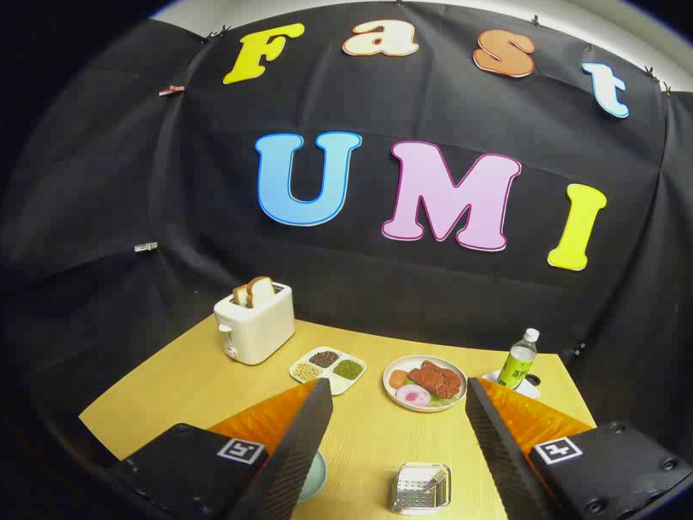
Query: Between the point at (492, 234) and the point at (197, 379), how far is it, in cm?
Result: ~89.1 cm
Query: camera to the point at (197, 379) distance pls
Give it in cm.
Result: ~57.0 cm
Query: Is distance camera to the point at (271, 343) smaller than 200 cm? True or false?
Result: True
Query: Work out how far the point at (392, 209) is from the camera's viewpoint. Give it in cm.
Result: ~74.4 cm
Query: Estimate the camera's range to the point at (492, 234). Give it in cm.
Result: ~67.7 cm
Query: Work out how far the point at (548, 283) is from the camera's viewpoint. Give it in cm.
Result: ~66.6 cm
